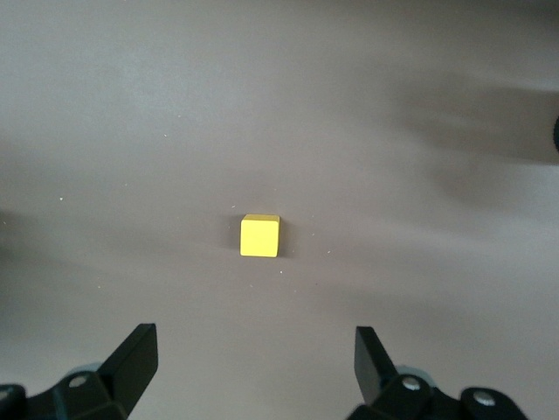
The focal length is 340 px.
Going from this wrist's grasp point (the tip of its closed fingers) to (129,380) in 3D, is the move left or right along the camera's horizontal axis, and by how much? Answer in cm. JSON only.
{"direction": "left", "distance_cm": 4.5}

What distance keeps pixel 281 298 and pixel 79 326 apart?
0.333 m

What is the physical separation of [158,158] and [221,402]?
15.94 inches

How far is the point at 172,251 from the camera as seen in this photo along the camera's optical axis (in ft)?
1.690

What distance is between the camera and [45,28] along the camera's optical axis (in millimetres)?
473

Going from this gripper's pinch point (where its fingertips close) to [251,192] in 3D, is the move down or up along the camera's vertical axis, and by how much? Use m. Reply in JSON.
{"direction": "up", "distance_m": 0.087}

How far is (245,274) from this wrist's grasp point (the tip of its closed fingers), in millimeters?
355

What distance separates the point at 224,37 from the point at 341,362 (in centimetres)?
51.2

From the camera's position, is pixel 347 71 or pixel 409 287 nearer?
pixel 347 71

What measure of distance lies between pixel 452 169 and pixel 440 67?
5.45 inches

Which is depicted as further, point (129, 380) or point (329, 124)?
point (329, 124)

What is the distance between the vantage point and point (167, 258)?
518 mm

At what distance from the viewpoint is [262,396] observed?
0.547 m

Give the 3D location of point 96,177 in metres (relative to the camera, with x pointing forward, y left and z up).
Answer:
(0.503, 0.277, 0.051)

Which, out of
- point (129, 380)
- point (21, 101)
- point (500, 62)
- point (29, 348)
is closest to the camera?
point (129, 380)

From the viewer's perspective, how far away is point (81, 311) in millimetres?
540

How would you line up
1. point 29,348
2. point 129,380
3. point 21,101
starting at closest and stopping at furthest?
point 129,380 → point 21,101 → point 29,348

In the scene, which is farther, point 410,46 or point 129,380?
point 410,46

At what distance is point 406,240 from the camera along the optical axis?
49.3cm

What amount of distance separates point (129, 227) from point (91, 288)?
4.79 inches

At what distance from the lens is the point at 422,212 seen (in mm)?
485

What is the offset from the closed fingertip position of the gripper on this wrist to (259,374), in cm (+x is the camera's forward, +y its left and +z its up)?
(37.7, 2.4, -20.3)

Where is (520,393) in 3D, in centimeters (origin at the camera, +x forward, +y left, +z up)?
(52.2, -37.1, -28.3)

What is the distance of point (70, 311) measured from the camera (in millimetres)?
541

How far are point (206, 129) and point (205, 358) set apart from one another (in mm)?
358

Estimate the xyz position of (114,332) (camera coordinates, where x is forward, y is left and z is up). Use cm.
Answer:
(54.3, 27.0, -19.5)

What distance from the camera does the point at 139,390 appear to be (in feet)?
0.427
